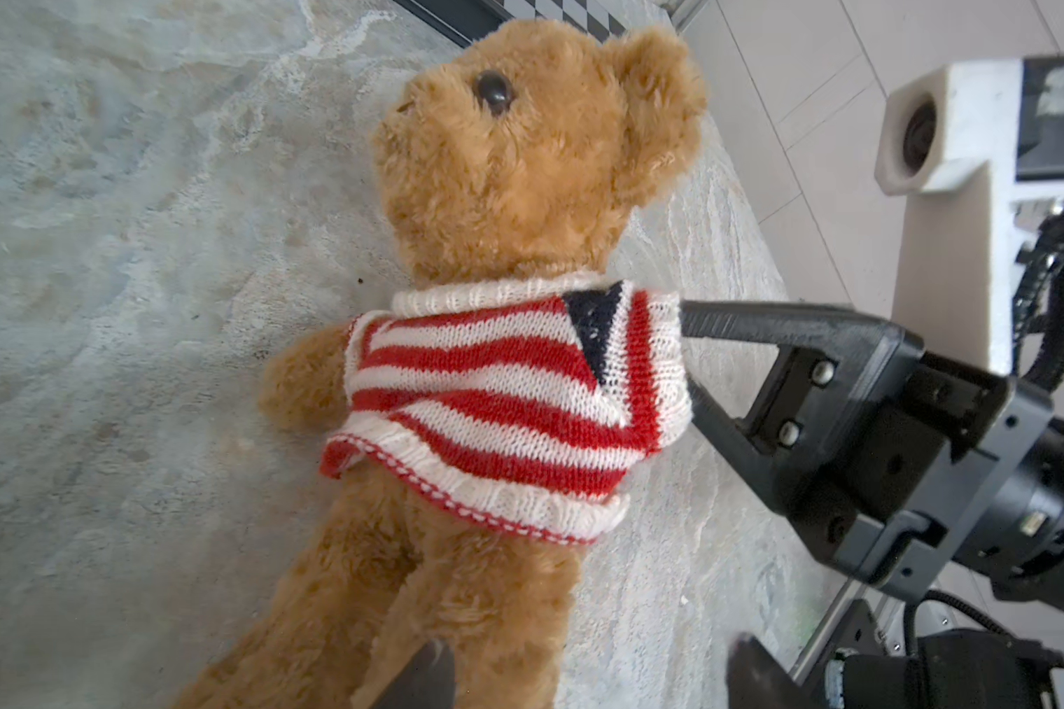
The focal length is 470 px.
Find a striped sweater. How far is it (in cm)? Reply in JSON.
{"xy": [516, 388], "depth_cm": 14.4}
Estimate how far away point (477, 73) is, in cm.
15.9
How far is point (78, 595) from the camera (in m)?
0.165
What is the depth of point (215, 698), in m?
0.153
